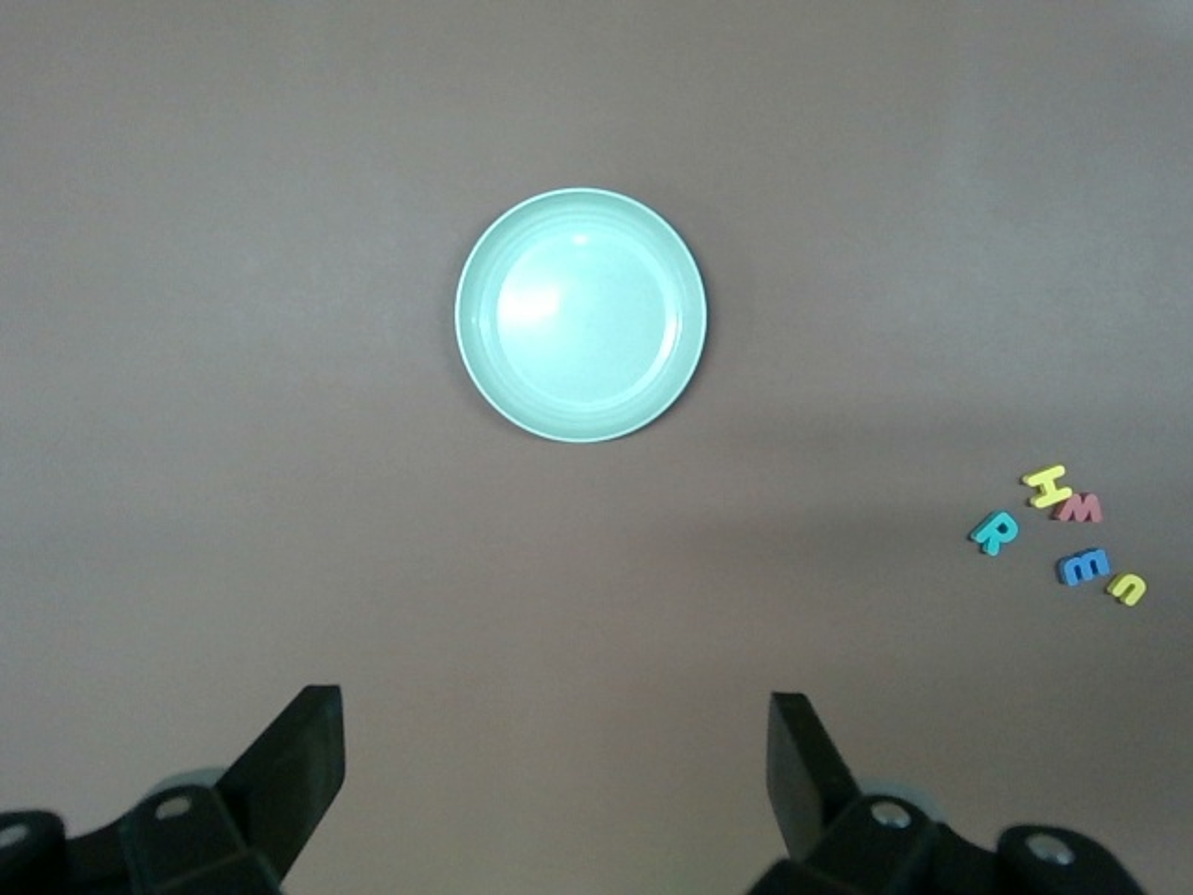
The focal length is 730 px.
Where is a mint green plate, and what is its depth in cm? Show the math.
Position in the image: (582, 316)
Edge pixels: (580, 189), (580, 440)
Span in the image = 440 - 189 = 251 px
Real span: about 19.9 cm
Depth = focal length * real span / span in the image = 730 * 19.9 / 251 = 57.9 cm
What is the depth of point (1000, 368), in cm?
60.1
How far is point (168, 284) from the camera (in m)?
0.600
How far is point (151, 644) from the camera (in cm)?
64.6
